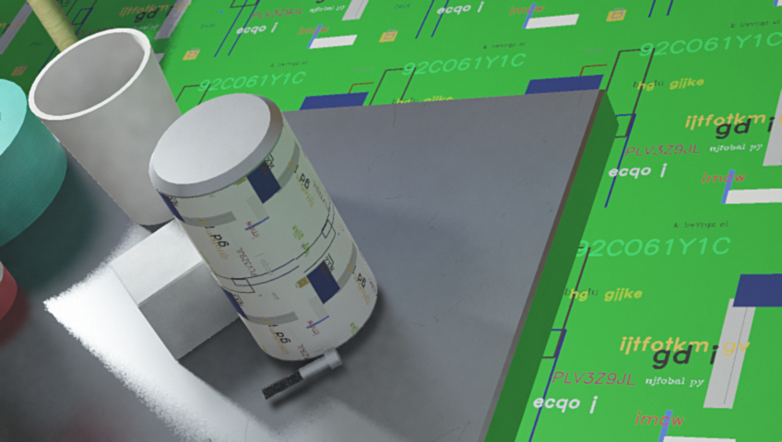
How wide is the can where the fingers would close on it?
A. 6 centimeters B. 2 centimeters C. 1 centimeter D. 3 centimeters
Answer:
A
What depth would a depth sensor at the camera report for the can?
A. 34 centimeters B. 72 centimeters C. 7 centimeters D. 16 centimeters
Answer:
B
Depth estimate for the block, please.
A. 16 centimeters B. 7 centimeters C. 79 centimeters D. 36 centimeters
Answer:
C
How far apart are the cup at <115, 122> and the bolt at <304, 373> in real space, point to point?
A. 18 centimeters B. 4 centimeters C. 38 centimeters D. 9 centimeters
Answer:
A
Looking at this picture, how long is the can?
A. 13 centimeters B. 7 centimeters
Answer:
A
